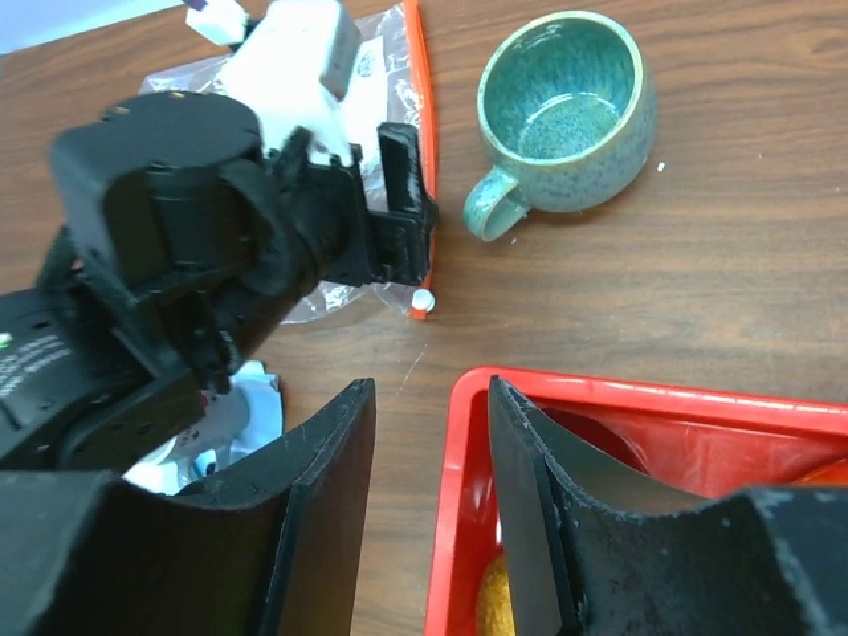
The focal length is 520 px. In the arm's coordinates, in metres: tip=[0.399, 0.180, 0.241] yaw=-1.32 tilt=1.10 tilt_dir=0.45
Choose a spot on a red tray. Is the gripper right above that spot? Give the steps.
Red tray: at (708, 443)
Going straight down, the gripper lands at: (554, 409)
Gap right in the image ~ 0.092 m
Gap up in the image ~ -0.021 m
Image right, in the arm's axes = (cos(yaw), sin(yaw)) = (cos(-1.32), sin(-1.32)) = (0.248, -0.969)
Image up, in the arm's axes = (-sin(yaw), cos(yaw)) = (0.969, 0.248)
Move = gap right * image right + gap up * image up = 0.092 * (0.248, -0.969) + (-0.021) * (0.969, 0.248) = (0.002, -0.094) m
New position = tip + move = (0.399, 0.180) + (0.002, -0.094) = (0.401, 0.086) m
Length of the move = sqrt(0.002**2 + (-0.094)**2) = 0.094 m
Lined up (within 0.02 m)? 0.094 >= 0.02, so no
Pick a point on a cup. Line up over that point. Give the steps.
Cup: at (566, 93)
Going straight down, the gripper lands at: (554, 409)
Gap right in the image ~ 0.022 m
Gap up in the image ~ 0.215 m
Image right, in the arm's axes = (cos(yaw), sin(yaw)) = (cos(-1.32), sin(-1.32)) = (0.248, -0.969)
Image up, in the arm's axes = (-sin(yaw), cos(yaw)) = (0.969, 0.248)
Move = gap right * image right + gap up * image up = 0.022 * (0.248, -0.969) + 0.215 * (0.969, 0.248) = (0.214, 0.032) m
New position = tip + move = (0.399, 0.180) + (0.214, 0.032) = (0.613, 0.212) m
Length of the move = sqrt(0.214**2 + 0.032**2) = 0.216 m
Lined up already (within 0.02 m)? 0.216 >= 0.02, so no
